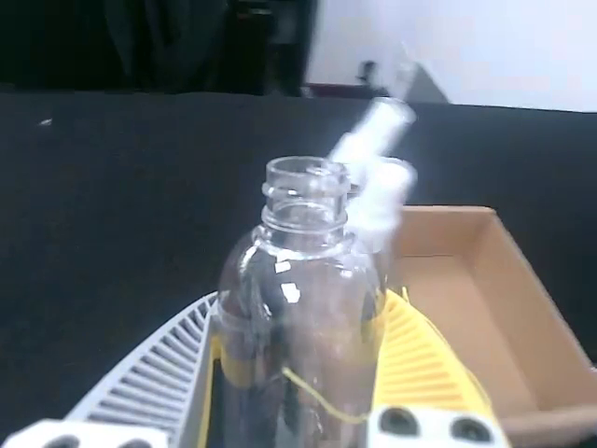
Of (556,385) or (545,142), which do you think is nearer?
(556,385)

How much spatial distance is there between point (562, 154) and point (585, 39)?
52.0 centimetres

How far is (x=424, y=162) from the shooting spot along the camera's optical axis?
1.381ft

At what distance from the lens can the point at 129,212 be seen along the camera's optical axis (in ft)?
1.086

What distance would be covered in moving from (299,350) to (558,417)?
0.187 m

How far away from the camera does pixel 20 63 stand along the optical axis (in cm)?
57.1

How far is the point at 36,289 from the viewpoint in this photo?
0.278 meters

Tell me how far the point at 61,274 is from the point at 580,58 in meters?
0.959

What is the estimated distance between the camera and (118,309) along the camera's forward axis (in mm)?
275

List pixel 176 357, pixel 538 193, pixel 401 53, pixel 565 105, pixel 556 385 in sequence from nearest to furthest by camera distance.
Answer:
pixel 176 357, pixel 556 385, pixel 538 193, pixel 565 105, pixel 401 53

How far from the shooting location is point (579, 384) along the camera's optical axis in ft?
0.764

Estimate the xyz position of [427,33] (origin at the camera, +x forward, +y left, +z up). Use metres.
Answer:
(1.308, -0.430, 0.569)

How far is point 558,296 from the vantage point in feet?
1.077

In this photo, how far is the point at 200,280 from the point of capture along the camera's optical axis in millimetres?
297

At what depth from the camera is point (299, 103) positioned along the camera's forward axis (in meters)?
0.465

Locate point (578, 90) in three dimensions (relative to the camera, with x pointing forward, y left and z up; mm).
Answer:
(829, -569, 252)

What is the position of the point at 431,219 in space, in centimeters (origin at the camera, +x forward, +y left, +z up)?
(31.0, -10.5, -0.1)

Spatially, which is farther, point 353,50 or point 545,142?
point 353,50

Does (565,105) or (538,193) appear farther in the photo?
(565,105)

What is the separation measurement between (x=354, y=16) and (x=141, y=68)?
45.43 inches

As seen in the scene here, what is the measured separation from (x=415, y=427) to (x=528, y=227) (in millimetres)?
357

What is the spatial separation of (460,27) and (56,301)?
121.8 cm

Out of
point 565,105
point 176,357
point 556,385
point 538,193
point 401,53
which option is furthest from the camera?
point 401,53
